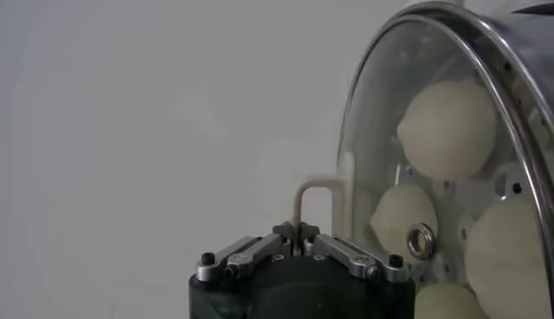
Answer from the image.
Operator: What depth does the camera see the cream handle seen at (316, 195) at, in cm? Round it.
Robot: Somewhere near 59 centimeters.
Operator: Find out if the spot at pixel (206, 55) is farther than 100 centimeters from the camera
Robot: No
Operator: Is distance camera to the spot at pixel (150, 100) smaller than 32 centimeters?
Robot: No
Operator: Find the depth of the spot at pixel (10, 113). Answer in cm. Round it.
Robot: Maybe 53 centimeters.
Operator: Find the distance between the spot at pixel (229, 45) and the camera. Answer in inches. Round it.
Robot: The depth is 23 inches.
